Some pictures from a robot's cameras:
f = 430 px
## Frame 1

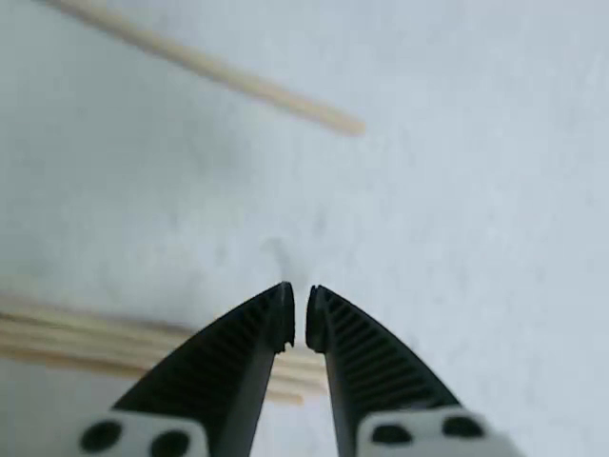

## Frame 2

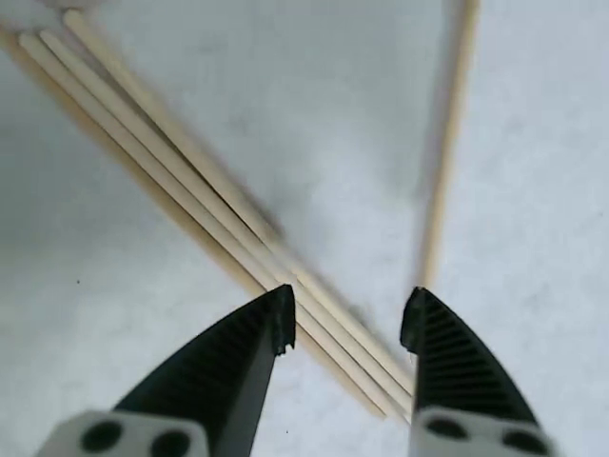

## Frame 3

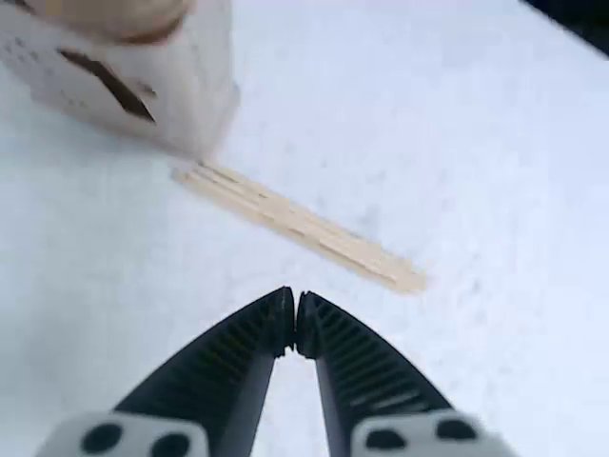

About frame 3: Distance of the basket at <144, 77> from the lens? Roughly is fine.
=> 8 inches
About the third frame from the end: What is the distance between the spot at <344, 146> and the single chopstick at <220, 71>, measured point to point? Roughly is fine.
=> 3 inches
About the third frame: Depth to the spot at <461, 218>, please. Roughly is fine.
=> 14 inches
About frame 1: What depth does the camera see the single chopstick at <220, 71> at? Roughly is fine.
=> 8 inches
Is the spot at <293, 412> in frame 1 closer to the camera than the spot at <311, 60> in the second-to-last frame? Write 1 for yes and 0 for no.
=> 0
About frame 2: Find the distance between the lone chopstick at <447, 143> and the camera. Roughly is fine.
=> 7 inches
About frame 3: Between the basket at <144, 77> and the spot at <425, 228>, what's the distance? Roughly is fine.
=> 9 inches
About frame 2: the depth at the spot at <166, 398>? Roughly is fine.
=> 3 inches
